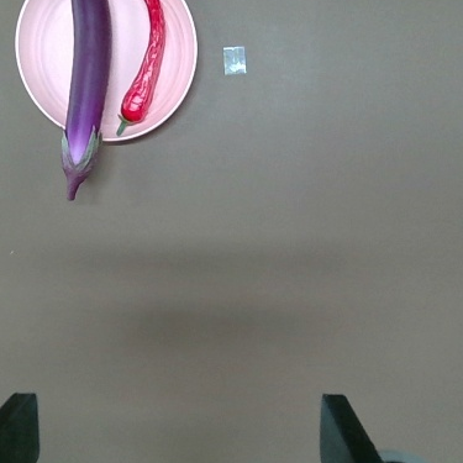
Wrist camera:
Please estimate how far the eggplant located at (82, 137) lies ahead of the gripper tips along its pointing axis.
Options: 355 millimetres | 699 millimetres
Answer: 355 millimetres
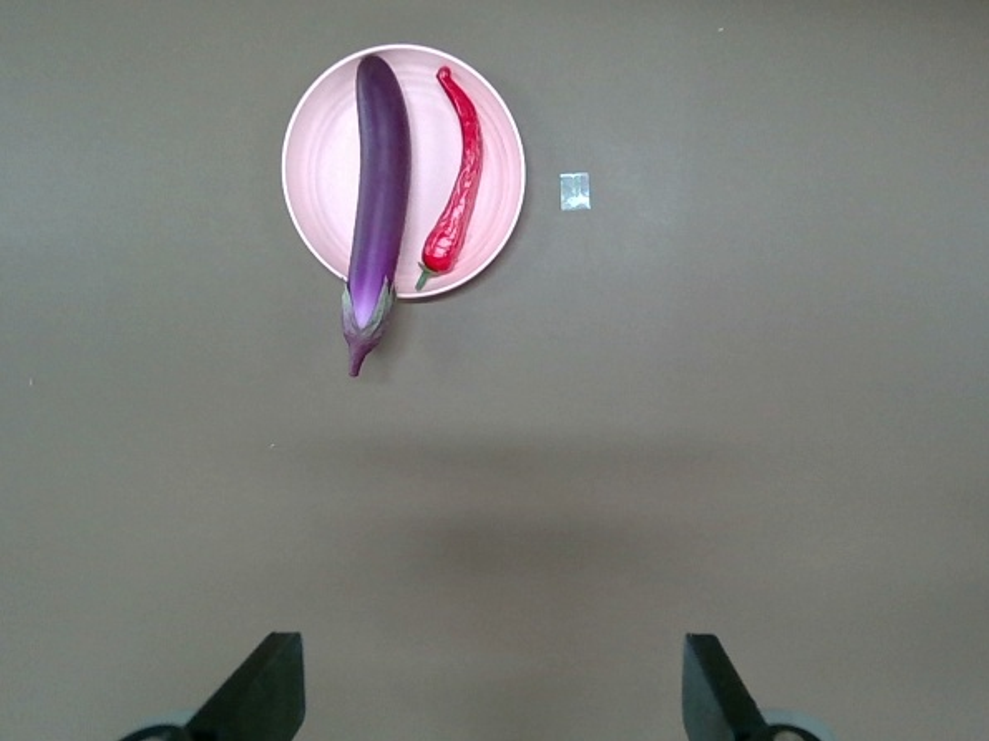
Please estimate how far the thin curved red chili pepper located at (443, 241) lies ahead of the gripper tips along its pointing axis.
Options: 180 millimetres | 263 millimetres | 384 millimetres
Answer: 384 millimetres
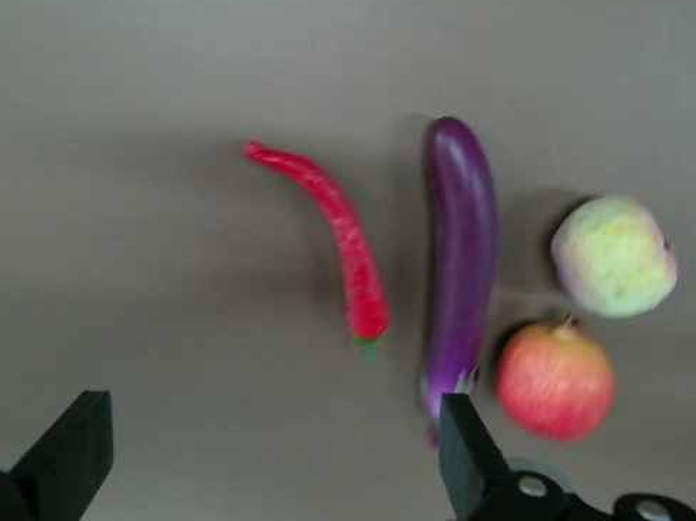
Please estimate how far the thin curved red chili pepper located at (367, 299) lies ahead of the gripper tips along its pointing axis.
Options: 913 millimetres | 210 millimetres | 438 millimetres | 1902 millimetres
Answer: 210 millimetres
